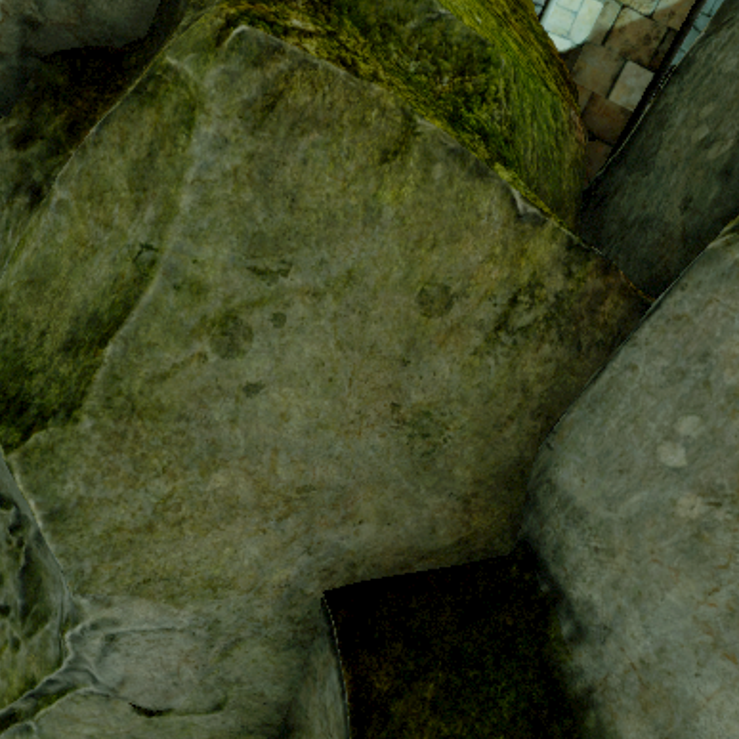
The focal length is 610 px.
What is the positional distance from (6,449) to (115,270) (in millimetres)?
614

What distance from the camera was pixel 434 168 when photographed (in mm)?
1895

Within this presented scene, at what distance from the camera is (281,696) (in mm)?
2329

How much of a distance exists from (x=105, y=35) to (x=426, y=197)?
53.0 inches

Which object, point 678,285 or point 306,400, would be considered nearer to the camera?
point 678,285

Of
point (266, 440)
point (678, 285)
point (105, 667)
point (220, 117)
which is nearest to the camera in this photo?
point (678, 285)

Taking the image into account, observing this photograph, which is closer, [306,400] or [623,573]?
[623,573]

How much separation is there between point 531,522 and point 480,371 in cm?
59

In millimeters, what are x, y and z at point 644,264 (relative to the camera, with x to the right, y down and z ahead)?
(1256, -471, 2685)

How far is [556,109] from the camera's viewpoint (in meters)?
2.60

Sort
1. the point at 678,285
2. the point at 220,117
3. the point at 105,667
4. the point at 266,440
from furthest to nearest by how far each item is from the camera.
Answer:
1. the point at 105,667
2. the point at 266,440
3. the point at 220,117
4. the point at 678,285

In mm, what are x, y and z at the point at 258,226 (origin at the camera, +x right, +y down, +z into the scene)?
(-312, -412, 1888)

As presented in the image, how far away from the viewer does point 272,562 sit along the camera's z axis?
2117mm

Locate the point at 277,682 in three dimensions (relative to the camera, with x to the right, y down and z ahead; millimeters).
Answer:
(-341, 1204, 2309)

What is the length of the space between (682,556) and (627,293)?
912 mm

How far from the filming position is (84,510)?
1988 mm

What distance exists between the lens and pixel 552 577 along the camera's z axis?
2.02 meters

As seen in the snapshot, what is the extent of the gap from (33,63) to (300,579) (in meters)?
1.94

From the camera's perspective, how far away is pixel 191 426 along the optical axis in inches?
77.4

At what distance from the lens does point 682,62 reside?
2.67 metres

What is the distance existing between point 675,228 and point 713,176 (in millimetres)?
244

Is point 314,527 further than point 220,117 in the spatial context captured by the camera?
Yes

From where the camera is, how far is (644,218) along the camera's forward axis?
108 inches
